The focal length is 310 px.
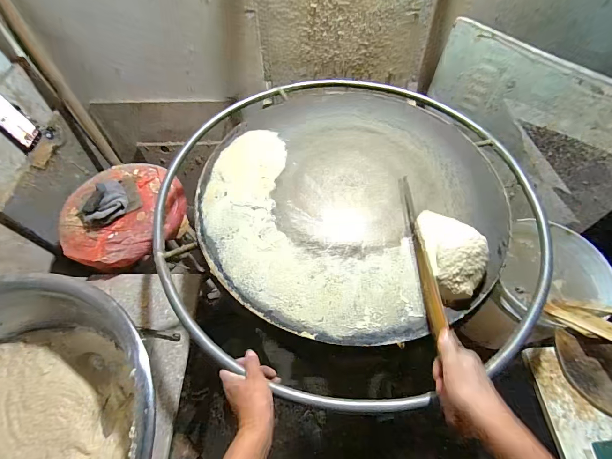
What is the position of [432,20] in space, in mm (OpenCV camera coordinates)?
(332, -549, 823)

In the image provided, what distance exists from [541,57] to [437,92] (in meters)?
0.291

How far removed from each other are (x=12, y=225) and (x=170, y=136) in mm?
554

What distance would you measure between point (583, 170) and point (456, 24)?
523 millimetres

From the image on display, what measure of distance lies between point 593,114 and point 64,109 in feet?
4.890

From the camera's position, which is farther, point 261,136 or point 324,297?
point 261,136

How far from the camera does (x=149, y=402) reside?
492mm

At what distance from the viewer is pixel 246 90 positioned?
1031 mm

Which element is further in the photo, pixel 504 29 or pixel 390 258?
pixel 504 29

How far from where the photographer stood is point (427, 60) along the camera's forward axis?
3.112ft

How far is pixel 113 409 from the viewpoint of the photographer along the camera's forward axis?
0.635 meters

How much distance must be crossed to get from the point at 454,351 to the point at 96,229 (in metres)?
0.823

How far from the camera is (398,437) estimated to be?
1082mm

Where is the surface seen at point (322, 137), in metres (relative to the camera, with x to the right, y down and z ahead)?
(0.038, -0.218, 0.741)

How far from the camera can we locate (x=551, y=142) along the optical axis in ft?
2.752

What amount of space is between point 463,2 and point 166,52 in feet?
2.864

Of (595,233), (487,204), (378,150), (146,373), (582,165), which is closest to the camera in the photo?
(146,373)

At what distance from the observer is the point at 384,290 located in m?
0.545

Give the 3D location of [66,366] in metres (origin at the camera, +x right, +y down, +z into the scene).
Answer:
(-0.496, 0.285, 0.649)

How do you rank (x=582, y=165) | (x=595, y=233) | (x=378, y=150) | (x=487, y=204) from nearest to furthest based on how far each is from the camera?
(x=487, y=204) < (x=378, y=150) < (x=582, y=165) < (x=595, y=233)

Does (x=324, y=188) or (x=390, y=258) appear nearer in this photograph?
(x=390, y=258)

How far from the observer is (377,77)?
1.013m

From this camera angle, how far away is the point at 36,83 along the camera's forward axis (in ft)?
3.103
